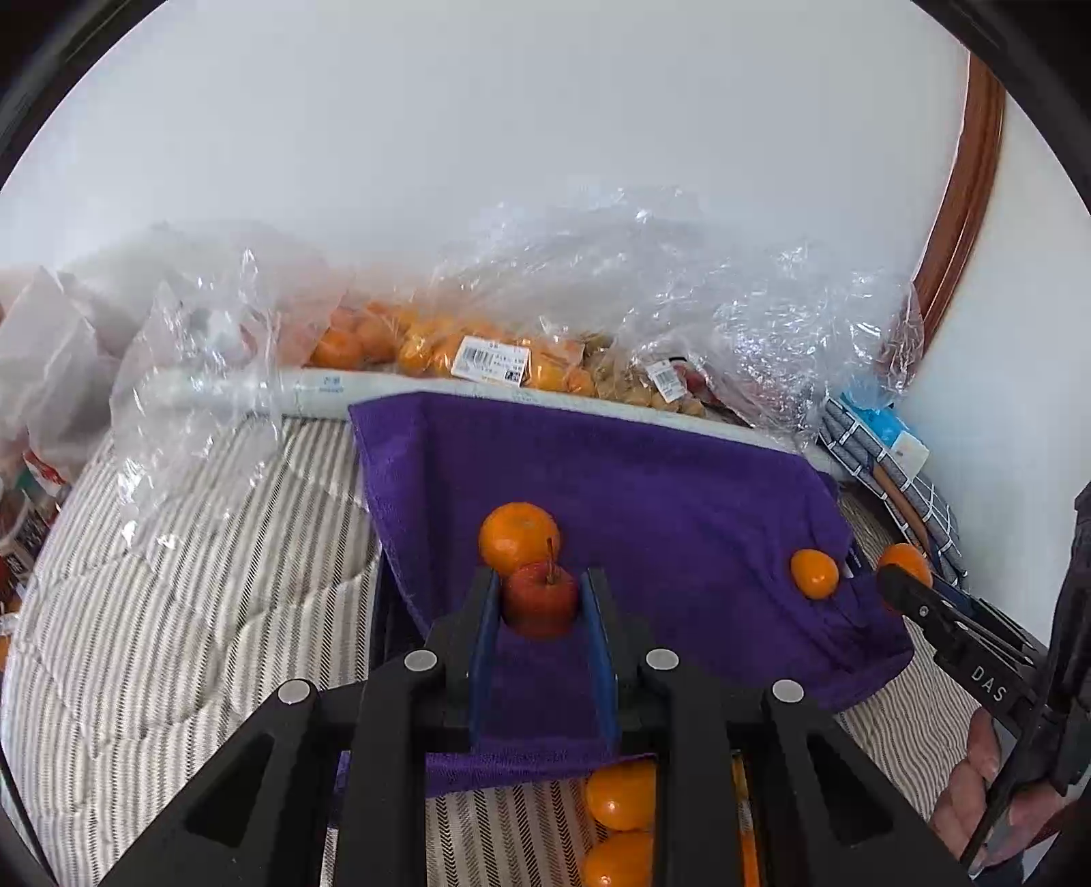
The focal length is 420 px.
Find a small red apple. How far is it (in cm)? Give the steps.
Pixel: (539, 602)
Edges: (533, 563), (546, 638)
Size in the image = √((546 − 533)² + (638 − 563)²) = 76 px
Actual size ≈ 2.1 cm
Depth = focal length × actual size / size in the image = 420 × 2.1 / 76 = 11.6 cm
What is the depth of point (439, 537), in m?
0.208
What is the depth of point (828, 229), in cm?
36.6
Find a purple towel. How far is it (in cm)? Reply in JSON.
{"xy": [695, 525], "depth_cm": 26.9}
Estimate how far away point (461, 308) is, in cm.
33.9
